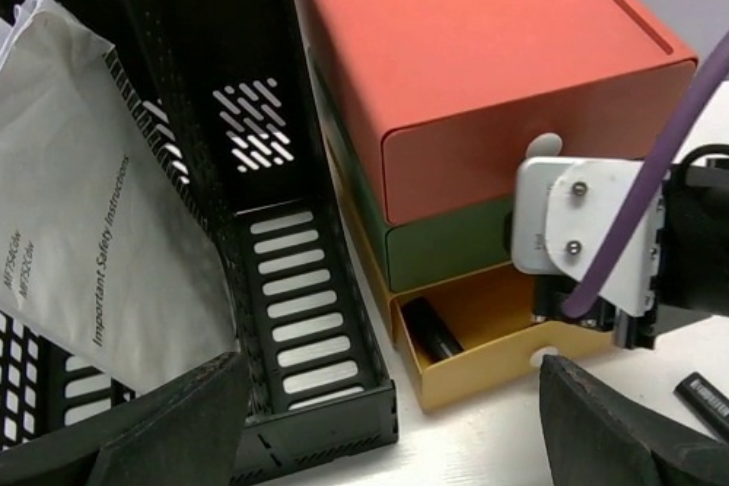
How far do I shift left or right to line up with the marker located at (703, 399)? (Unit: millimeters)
The arm's lateral step to align the jaws with the marker located at (703, 399) is 222 millimeters right.
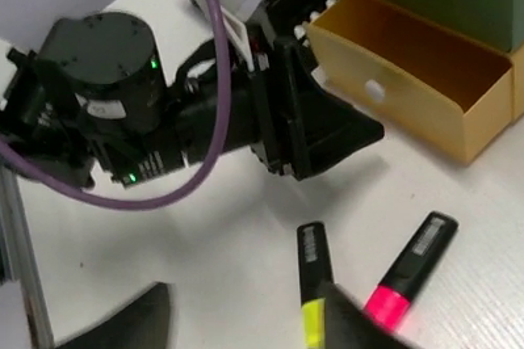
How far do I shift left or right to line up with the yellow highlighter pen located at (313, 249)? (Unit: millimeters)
The arm's lateral step to align the jaws with the yellow highlighter pen located at (313, 249) is 41 millimeters right.
